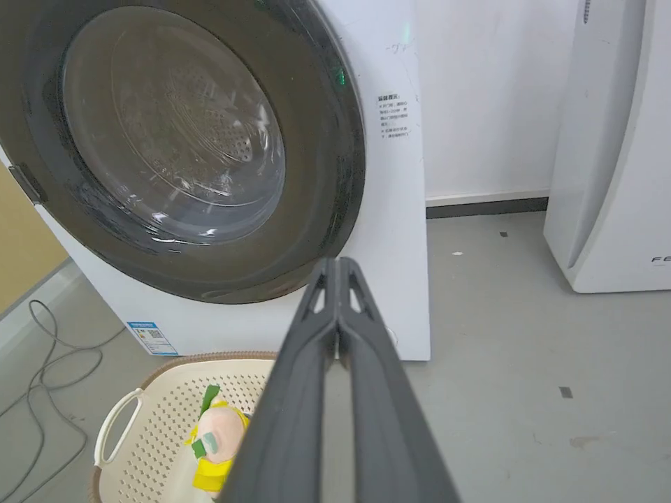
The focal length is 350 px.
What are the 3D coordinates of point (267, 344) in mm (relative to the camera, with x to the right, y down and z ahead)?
(-132, 177, 657)

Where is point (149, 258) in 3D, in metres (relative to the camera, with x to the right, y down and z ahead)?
(-0.288, 0.011, 0.523)

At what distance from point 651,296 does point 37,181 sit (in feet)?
3.515

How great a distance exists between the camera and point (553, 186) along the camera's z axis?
2.460 feet

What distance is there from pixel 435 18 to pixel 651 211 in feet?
1.776

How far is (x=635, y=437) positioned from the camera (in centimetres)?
49.1

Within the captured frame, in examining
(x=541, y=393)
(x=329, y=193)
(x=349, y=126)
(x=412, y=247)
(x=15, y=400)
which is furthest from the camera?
(x=15, y=400)

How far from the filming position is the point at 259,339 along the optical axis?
653mm

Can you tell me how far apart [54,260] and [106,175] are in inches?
32.42

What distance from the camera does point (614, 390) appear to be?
1.803ft

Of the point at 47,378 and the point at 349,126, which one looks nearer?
the point at 349,126

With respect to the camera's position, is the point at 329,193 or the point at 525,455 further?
the point at 525,455

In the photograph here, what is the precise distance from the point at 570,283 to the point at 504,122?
398 mm

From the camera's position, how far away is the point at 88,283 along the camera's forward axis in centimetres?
111.5

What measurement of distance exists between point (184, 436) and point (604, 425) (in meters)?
0.679

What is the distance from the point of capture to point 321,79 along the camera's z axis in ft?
1.035

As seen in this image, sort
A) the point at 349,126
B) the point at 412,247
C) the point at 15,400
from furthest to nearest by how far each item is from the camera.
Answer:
the point at 15,400
the point at 412,247
the point at 349,126

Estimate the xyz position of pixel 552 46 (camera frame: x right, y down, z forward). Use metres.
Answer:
(0.452, -0.429, 0.705)

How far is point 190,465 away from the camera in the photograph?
1.877 ft

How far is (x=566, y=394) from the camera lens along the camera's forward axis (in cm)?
56.1

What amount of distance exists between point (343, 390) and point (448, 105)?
0.671 meters

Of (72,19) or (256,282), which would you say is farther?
(256,282)

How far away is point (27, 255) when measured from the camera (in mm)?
999
